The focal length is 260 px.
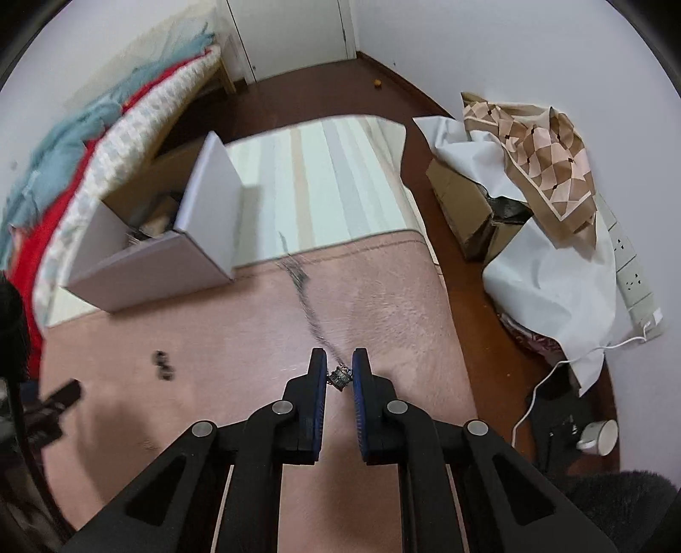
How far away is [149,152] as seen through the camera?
1.764ft

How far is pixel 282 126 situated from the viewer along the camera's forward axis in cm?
109.9

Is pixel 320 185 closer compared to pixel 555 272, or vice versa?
pixel 320 185

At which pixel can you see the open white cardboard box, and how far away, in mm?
(162, 260), 151 mm

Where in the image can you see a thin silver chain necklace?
(307,305)

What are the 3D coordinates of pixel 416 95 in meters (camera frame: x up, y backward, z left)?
(1.009, -1.049, -0.408)

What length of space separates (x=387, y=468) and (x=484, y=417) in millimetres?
504

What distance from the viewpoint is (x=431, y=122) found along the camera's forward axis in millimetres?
649

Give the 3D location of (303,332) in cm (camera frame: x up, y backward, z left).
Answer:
(-2.8, -17.1, 2.3)

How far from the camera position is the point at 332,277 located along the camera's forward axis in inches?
7.30

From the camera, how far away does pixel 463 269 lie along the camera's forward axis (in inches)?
25.41

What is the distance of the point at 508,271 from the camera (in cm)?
49.0

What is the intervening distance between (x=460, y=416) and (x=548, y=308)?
43.1 cm

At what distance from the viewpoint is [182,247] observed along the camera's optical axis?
0.145 m

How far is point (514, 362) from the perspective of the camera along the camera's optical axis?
518mm

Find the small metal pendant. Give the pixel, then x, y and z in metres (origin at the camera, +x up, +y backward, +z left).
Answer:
[339, 377], at (-0.042, -0.121, -0.001)

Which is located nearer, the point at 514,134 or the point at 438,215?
the point at 514,134

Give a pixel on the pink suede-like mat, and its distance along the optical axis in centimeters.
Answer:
(238, 349), 17.2 centimeters

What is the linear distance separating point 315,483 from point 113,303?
0.242 meters

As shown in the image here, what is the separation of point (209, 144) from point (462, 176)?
57.0 cm

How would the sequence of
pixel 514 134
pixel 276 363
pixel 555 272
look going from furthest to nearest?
1. pixel 514 134
2. pixel 555 272
3. pixel 276 363
